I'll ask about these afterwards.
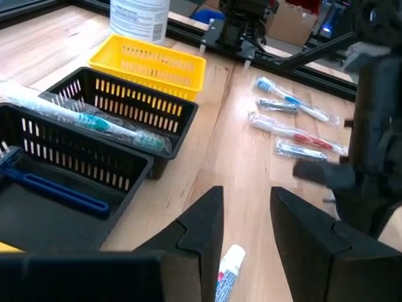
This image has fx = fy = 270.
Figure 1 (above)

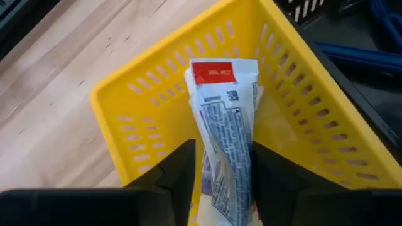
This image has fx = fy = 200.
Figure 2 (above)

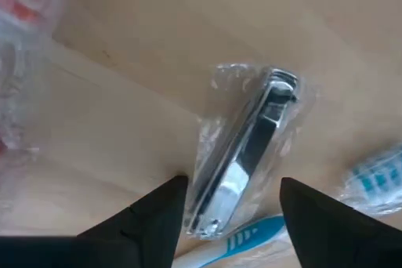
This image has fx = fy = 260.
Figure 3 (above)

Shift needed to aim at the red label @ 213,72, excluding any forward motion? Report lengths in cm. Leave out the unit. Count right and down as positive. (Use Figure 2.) -0.5, -4.2
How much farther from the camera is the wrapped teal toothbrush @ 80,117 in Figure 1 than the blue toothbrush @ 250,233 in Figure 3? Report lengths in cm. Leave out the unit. 17.1
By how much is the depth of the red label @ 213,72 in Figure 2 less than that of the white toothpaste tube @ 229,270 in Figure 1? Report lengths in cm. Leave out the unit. 14.6
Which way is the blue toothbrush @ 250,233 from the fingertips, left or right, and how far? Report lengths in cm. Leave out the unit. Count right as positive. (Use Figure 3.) +0.6
